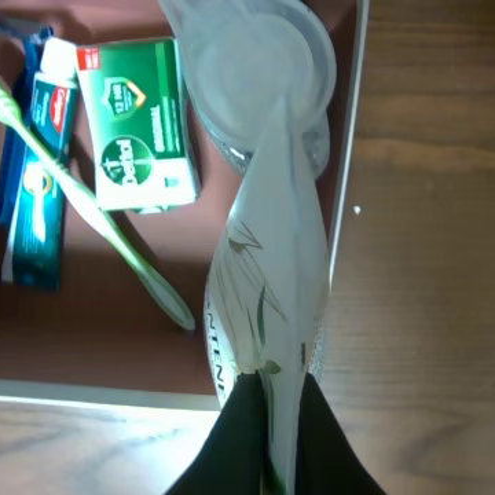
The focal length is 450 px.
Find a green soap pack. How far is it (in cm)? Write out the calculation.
Pixel: (129, 70)
Edge pixels: (125, 43), (150, 212)
Size in pixels = sqrt((150 - 125)^2 + (212 - 43)^2) = 171 px
Physical size: about 8.9 cm
Depth = focal length * physical size / size in pixels = 450 * 8.9 / 171 = 23.4 cm
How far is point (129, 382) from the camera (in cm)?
22.3
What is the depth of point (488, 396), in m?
0.32
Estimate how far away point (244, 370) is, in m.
0.09
